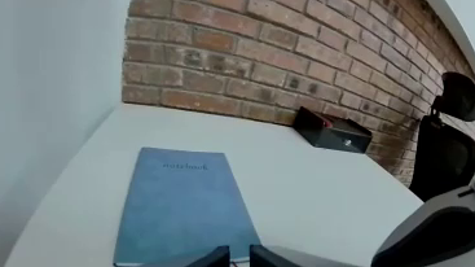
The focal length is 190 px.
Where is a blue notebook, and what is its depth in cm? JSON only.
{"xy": [181, 204], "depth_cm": 23.1}
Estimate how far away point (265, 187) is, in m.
0.32
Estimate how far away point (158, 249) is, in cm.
17.2
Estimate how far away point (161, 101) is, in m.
0.53
